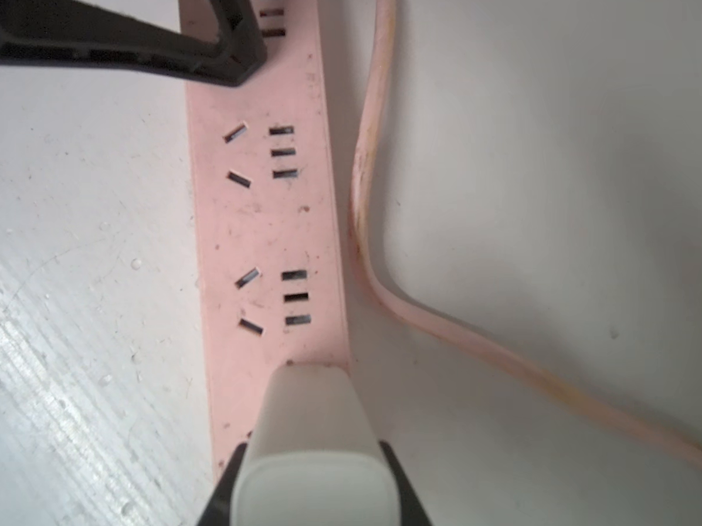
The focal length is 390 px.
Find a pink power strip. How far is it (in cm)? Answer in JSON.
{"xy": [269, 257], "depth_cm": 10.9}
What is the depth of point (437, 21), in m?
0.133
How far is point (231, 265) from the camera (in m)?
0.109
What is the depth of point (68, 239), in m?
0.129
